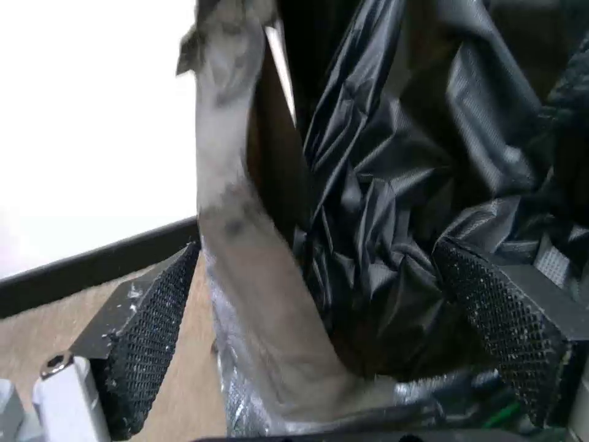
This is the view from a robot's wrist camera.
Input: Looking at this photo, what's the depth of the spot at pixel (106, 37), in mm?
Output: about 332 mm
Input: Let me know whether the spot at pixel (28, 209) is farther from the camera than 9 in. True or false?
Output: true
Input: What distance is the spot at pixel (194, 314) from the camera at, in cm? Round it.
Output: about 44 cm
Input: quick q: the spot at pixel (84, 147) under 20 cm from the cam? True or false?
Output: false
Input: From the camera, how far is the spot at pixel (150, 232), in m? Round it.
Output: about 0.49 m
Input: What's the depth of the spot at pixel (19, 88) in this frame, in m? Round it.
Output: about 0.33 m
